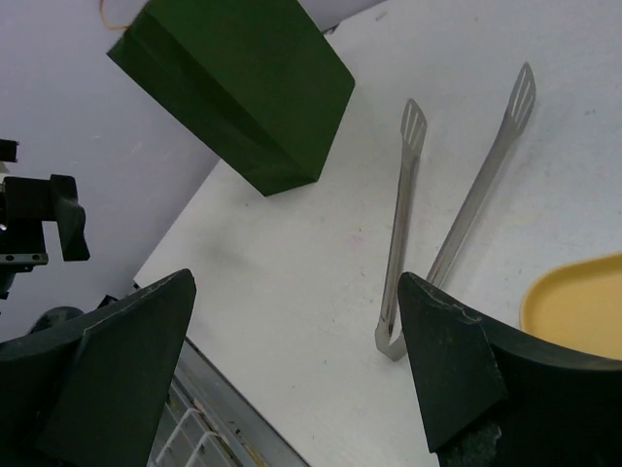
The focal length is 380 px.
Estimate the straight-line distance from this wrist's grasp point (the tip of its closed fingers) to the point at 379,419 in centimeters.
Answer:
17.1

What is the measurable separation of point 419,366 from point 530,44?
1.341 ft

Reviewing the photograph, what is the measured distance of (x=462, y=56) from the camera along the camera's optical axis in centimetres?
45.7

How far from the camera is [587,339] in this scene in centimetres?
21.1

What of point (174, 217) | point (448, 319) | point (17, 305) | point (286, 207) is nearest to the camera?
point (448, 319)

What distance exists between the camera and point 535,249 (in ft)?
0.867

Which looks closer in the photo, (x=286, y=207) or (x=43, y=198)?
(x=43, y=198)

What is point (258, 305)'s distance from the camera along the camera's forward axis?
44.1 cm

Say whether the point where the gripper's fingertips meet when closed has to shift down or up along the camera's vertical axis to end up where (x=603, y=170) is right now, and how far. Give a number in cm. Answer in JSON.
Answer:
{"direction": "up", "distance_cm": 6.5}

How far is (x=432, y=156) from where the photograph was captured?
1.278 ft

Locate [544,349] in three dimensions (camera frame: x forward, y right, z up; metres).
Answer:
(0.076, 0.047, -0.022)

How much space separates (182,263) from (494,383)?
2.084 feet

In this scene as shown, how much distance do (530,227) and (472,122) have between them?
0.150 metres

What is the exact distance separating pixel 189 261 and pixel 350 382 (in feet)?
1.370

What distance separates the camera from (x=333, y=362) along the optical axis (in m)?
0.323

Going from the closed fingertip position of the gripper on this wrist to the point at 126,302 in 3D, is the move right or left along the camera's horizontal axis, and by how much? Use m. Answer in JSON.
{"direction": "left", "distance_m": 0.047}

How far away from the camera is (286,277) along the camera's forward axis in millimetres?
435

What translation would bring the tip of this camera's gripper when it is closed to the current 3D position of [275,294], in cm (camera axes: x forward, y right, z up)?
(28.1, -3.4, -4.5)

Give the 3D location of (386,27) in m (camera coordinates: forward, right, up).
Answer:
(0.654, 0.130, 0.366)

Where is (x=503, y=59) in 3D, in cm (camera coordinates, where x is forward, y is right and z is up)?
(40.3, 20.6, 19.2)

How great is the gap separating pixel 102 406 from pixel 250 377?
310 millimetres

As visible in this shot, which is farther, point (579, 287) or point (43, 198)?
point (43, 198)

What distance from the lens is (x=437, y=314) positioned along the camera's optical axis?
0.345ft

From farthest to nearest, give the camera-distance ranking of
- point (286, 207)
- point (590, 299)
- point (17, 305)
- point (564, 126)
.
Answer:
1. point (17, 305)
2. point (286, 207)
3. point (564, 126)
4. point (590, 299)

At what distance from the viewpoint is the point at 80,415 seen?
0.078 meters

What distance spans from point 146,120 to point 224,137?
399 mm

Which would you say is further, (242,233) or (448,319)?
(242,233)
